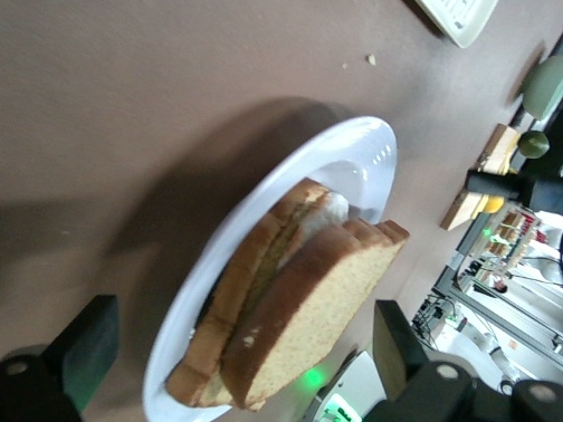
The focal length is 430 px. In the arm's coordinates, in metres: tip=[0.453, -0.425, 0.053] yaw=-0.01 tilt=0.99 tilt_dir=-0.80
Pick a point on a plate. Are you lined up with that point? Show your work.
Plate: pixel (351, 156)
Spot straight below the gripper: (194, 275)
Error right in the image ≈ 0.118 m
Error up in the image ≈ -0.013 m (measured in the arm's xy plane; from this camera angle, the point appears above the landing spot)
Image right, in the arm's axes = (cos(yaw), sin(yaw)) = (cos(-0.01), sin(-0.01)) = (1.000, -0.010)
Image up, in the arm's axes = (-sin(yaw), cos(yaw)) = (0.010, 1.000)
Move = error right × image right + error up × image up = 0.118 × (1.000, -0.010) + (-0.013) × (0.010, 1.000) = (0.118, -0.014) m
New position = tip + move = (0.453, -0.425) + (0.118, -0.014) = (0.571, -0.439) m
Length of the move = √(0.118² + (-0.014)²) = 0.119 m
Lined up (within 0.02 m)? 0.119 ≥ 0.02, so no
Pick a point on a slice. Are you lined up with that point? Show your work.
Slice: pixel (316, 294)
Spot straight below the gripper: (194, 275)
Error right in the image ≈ 0.040 m
Error up in the image ≈ -0.025 m
Image right, in the arm's axes = (cos(yaw), sin(yaw)) = (cos(-0.01), sin(-0.01)) = (1.000, -0.010)
Image up, in the arm's axes = (-sin(yaw), cos(yaw)) = (0.010, 1.000)
Move = error right × image right + error up × image up = 0.040 × (1.000, -0.010) + (-0.025) × (0.010, 1.000) = (0.040, -0.025) m
New position = tip + move = (0.453, -0.425) + (0.040, -0.025) = (0.493, -0.450) m
Length of the move = √(0.040² + (-0.025)²) = 0.047 m
Lined up (within 0.02 m)? 0.047 ≥ 0.02, so no
